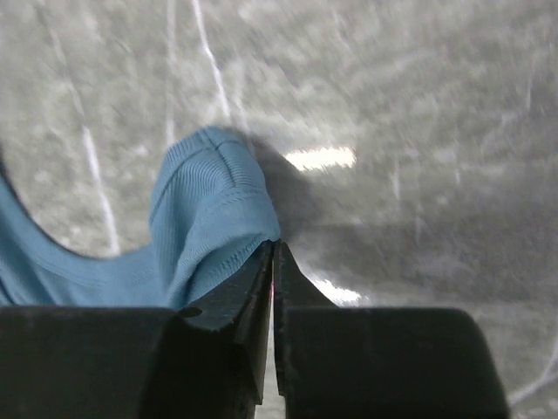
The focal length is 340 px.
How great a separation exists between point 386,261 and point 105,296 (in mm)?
179

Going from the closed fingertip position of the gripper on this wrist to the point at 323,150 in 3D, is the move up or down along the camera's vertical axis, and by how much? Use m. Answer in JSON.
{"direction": "up", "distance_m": 0.045}

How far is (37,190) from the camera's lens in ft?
0.771

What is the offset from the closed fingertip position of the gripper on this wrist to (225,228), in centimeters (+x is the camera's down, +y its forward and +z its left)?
(-0.9, 1.0, 2.3)

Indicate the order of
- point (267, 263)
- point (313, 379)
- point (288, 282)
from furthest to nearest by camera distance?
point (267, 263) > point (288, 282) > point (313, 379)

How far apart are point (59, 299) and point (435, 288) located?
239 mm

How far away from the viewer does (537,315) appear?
14.2 cm

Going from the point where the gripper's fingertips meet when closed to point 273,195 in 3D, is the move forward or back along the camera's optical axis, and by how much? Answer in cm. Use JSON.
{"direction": "forward", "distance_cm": 2.5}

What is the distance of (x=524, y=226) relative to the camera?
0.138 meters

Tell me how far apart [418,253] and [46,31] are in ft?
0.821

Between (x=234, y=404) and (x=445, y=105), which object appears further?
(x=445, y=105)

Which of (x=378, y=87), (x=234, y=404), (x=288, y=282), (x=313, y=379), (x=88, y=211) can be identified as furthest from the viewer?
(x=88, y=211)

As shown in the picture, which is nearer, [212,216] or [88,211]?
[212,216]

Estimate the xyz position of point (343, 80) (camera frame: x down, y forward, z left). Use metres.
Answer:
(-0.057, 0.154, -0.026)

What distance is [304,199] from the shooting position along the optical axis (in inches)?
6.65

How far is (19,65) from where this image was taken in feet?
0.729

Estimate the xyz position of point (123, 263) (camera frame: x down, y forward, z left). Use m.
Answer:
(0.035, 0.214, 0.102)

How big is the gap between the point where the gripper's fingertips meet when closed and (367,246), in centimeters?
4.6

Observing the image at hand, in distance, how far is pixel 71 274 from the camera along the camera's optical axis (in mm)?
230

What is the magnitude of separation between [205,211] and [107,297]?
0.111 metres

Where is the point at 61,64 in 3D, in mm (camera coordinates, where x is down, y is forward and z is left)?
(-89, 210, 138)

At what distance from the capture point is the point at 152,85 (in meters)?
0.189

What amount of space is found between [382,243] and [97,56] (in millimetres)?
192

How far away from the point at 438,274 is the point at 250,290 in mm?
98

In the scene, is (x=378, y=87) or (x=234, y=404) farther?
(x=378, y=87)

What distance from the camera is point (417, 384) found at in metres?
0.029

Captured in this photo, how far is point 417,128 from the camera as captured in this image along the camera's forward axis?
5.77 inches
